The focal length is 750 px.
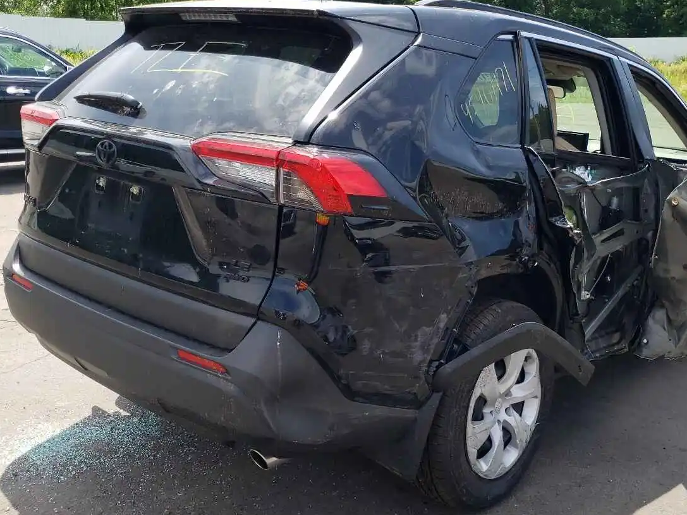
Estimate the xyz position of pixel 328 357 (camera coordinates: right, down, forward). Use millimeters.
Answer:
(-45, 307, 2304)

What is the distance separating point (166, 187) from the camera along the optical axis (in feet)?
7.95

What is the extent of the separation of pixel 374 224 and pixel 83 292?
1128mm

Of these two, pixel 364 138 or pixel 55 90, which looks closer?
pixel 364 138

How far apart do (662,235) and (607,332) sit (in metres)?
0.54

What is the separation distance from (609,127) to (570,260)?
37.2 inches

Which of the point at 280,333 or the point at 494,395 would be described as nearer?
the point at 280,333

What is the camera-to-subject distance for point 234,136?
2.34m

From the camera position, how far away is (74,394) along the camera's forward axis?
12.6ft

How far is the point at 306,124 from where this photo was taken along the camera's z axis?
2273 mm

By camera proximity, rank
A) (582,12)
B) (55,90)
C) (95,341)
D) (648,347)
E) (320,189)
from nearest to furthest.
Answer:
(320,189)
(95,341)
(55,90)
(648,347)
(582,12)

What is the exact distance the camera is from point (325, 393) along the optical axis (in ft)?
7.59

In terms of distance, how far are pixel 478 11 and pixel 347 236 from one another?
1.27 meters

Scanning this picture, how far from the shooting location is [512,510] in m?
2.93

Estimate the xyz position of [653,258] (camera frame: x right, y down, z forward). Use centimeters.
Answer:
(153, 0, 364)

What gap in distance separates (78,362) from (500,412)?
1.58m

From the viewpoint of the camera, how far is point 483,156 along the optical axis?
266 centimetres

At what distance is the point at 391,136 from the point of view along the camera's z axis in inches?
93.2

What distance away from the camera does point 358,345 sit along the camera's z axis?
2.34 meters

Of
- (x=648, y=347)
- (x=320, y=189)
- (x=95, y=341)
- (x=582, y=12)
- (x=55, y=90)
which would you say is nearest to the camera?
(x=320, y=189)

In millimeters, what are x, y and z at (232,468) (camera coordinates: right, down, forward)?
(-463, 882, 3179)

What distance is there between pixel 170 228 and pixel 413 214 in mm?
778

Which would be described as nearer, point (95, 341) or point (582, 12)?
point (95, 341)
